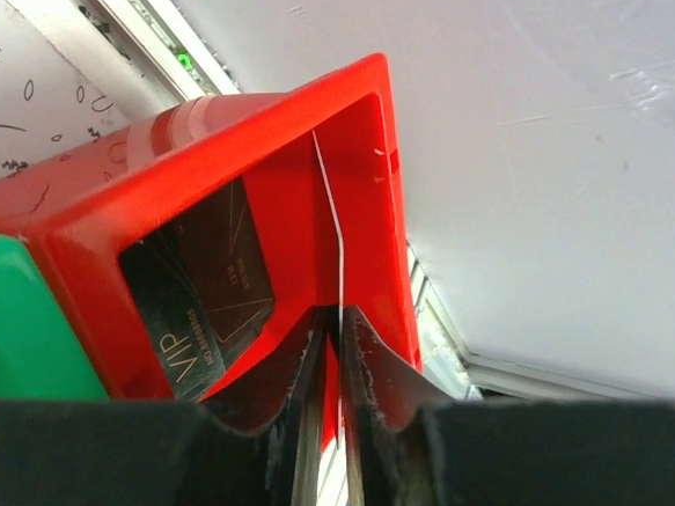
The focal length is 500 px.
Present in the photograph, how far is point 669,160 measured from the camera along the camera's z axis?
0.217m

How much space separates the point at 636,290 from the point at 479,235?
0.343ft

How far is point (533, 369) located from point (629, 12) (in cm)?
46.1

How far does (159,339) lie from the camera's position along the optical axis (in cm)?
16.7

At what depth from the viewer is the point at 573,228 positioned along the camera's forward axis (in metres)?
0.290

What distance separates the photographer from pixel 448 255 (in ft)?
1.253

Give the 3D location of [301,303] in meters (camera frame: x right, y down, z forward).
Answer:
(-0.016, 0.023, 0.223)

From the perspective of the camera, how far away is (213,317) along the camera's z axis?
189mm

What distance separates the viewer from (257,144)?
0.109 meters

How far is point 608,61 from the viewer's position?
187 millimetres

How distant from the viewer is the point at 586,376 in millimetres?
515

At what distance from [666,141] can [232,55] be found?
0.205 meters

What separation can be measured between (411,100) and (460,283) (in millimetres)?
211

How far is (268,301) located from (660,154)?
7.20 inches

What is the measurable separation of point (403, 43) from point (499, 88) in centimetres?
4.6

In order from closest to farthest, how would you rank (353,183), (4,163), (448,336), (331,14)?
(4,163) < (353,183) < (331,14) < (448,336)

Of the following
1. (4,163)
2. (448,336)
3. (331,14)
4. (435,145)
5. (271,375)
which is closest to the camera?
(271,375)

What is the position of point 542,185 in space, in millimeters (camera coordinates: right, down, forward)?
(109, -36, 267)

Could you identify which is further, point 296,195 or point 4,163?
point 296,195

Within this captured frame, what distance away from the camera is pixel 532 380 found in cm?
56.3

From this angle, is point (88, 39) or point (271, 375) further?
point (88, 39)

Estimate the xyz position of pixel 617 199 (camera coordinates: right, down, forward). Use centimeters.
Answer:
(14.2, -2.7, 25.4)

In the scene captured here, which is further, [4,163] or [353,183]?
[353,183]
